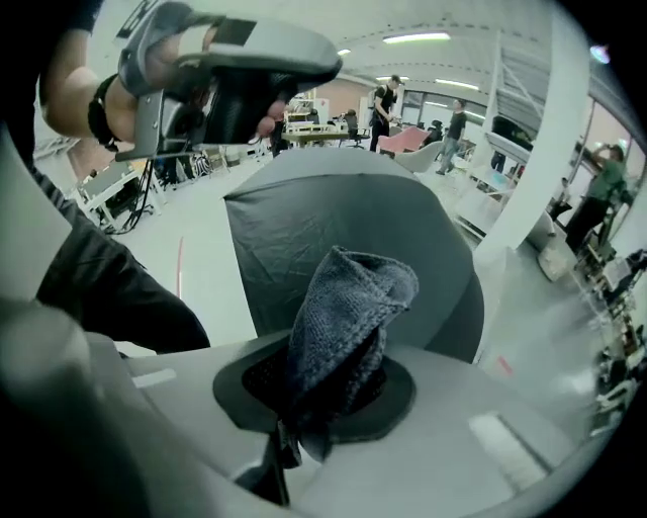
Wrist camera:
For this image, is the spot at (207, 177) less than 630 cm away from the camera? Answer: yes
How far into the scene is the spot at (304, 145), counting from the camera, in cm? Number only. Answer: 135.0
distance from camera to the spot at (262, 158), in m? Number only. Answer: 3.285
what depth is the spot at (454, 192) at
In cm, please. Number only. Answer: 211.2
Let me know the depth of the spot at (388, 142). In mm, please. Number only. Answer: 2060
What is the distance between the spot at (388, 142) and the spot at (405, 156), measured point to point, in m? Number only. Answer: 1.746
